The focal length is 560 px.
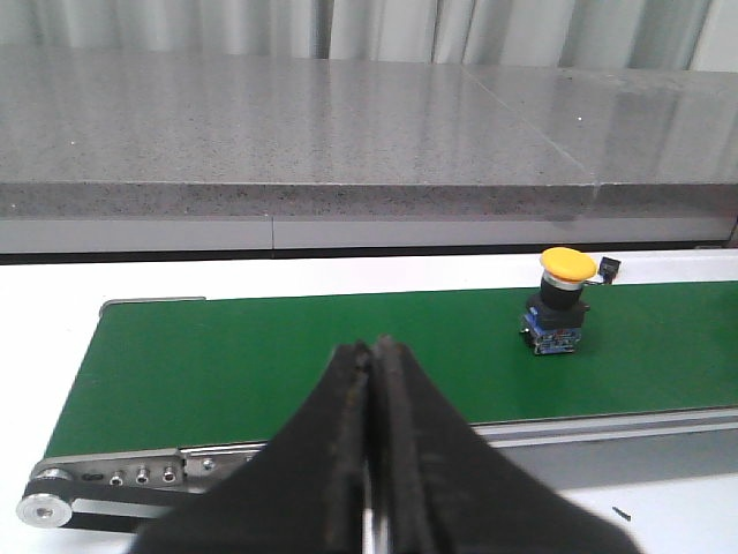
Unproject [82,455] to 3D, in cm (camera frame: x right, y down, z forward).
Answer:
(-16.2, 11.5, 32.1)

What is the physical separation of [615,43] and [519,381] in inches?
43.74

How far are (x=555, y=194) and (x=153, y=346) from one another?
467 millimetres

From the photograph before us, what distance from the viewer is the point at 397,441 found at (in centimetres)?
8.1

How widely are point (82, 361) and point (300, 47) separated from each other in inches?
35.63

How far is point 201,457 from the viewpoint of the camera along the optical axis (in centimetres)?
33.3

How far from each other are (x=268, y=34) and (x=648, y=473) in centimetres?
102.1

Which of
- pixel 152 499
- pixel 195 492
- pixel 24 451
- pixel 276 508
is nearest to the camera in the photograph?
pixel 276 508

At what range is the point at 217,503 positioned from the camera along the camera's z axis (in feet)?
0.199

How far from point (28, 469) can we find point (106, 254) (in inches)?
11.28

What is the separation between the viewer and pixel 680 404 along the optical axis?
386 millimetres

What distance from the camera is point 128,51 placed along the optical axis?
3.575 feet

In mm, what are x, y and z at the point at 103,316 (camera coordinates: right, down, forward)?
(-203, 50, 434)

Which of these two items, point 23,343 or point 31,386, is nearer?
point 31,386

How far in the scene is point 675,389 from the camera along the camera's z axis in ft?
1.306

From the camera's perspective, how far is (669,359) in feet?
1.401

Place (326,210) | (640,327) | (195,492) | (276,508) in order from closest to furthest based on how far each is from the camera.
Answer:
(276,508), (195,492), (640,327), (326,210)

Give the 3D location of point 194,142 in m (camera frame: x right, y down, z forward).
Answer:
(-0.214, -0.133, 0.692)

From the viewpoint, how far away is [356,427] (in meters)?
0.084

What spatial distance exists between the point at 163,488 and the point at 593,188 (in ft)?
1.792

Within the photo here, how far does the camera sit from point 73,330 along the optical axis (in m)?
0.523

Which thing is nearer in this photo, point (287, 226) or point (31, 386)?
point (31, 386)

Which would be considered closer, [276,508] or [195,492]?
[276,508]
